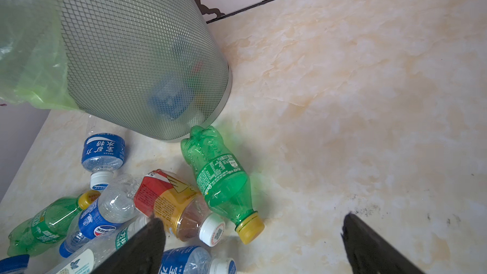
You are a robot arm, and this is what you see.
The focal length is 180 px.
Sweeping a vertical line from the image's left edge toward its right, would it reach the white-capped bottle at (103, 148) before the green bottle at (223, 179)?
A: no
B: yes
B
Tap the white-capped bottle at (103, 148) on its left side, camera view. Does the white-capped bottle at (103, 148) end up farther or closer, relative to the green bottle at (223, 179)?
A: farther
B: closer
B
In 'the white-capped bottle at (103, 148) is ___ the camera than the green bottle at (223, 179)', which phrase, farther from or closer to, would make the sentence wrong?
A: closer to
B: farther from
A
Imagine walking toward the camera from a point far beyond both objects along its line of sight. Which would you reach first, the white-capped bottle at (103, 148) or the green bottle at (223, 179)?
A: the green bottle
B: the white-capped bottle
B
